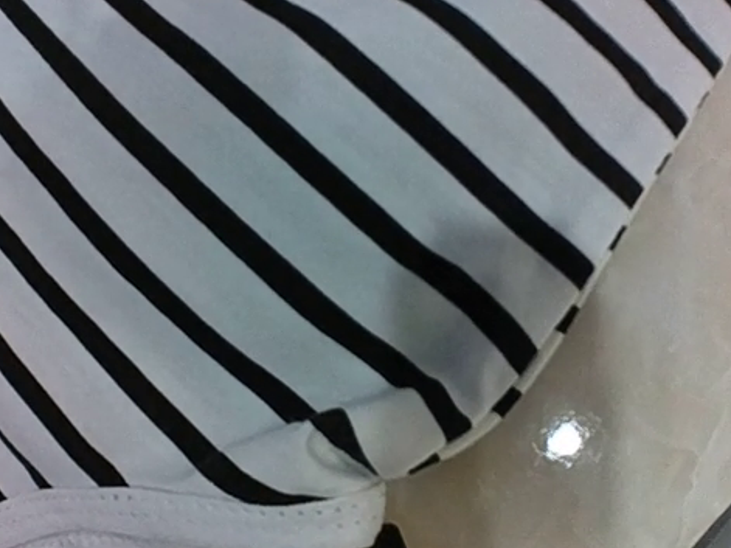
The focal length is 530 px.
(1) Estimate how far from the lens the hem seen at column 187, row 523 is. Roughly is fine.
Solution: Approximately 0.09 metres
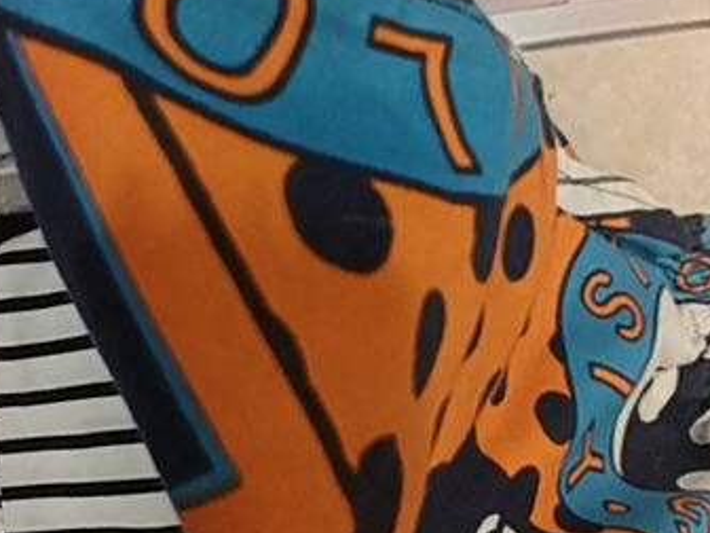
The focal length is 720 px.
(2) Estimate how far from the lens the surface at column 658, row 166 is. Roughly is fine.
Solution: Approximately 0.34 metres
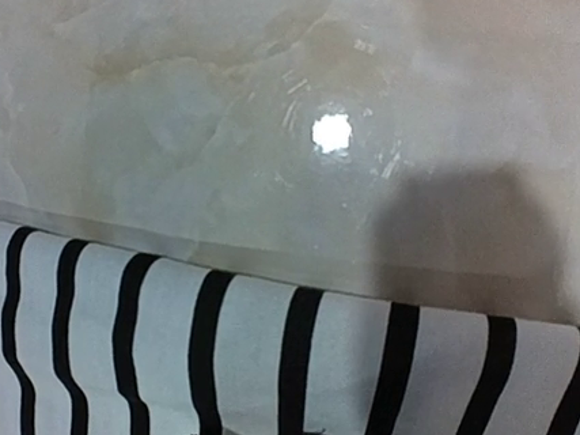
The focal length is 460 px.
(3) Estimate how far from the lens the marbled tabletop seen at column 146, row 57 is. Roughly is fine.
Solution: Approximately 0.10 metres
